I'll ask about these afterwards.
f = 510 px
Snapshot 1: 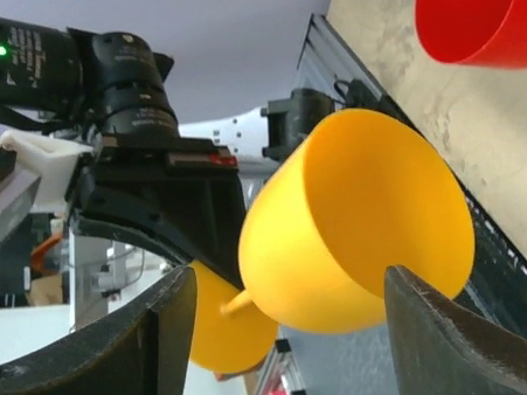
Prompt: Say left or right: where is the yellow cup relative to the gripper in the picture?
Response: right

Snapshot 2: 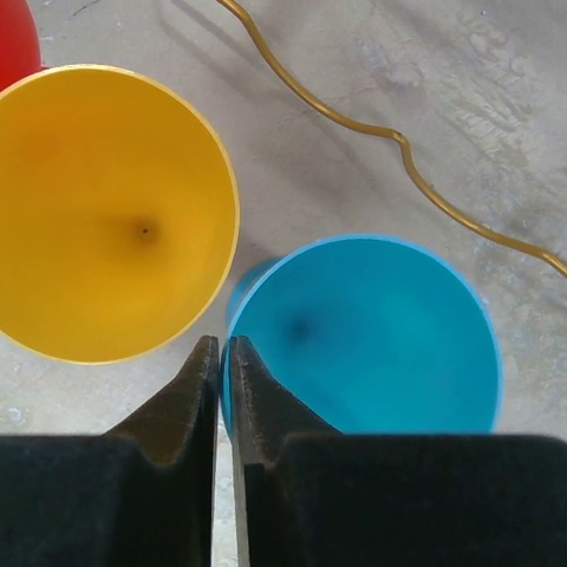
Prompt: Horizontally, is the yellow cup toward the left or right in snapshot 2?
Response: left

